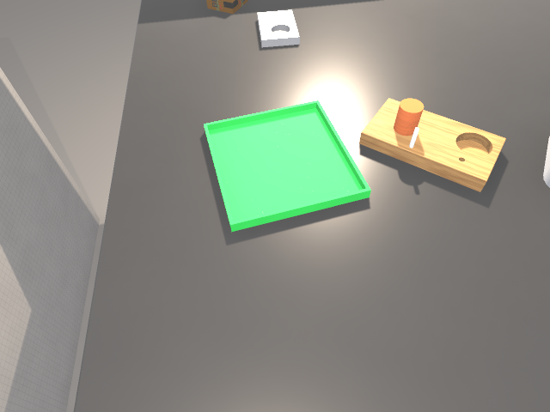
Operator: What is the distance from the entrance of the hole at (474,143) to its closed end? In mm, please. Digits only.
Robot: 10
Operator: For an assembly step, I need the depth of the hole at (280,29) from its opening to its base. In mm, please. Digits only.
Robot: 7
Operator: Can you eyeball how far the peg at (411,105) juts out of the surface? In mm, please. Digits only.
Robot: 29
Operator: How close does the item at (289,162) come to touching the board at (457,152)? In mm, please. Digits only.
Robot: 21
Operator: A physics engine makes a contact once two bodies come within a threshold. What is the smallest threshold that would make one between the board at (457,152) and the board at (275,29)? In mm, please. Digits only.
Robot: 175
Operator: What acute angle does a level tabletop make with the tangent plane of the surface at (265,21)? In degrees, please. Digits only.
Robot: 0
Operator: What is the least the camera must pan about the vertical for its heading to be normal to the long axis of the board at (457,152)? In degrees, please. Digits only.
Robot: 34
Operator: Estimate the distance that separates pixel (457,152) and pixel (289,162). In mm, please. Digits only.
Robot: 166
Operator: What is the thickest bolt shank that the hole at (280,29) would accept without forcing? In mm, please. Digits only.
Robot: 27
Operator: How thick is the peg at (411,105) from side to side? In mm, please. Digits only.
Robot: 23
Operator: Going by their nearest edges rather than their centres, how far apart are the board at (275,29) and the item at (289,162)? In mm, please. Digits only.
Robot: 143
